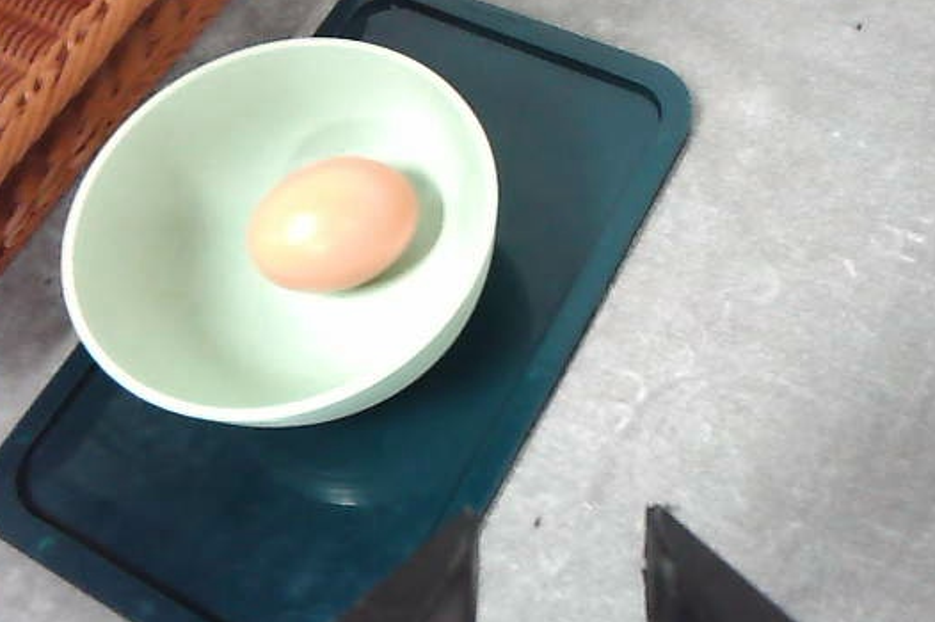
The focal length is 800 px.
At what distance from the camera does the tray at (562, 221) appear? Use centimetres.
30.6 centimetres
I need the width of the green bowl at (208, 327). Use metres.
0.134 metres
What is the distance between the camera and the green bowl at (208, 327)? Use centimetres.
28.1 centimetres
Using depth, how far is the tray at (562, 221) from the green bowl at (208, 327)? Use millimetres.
132 millimetres
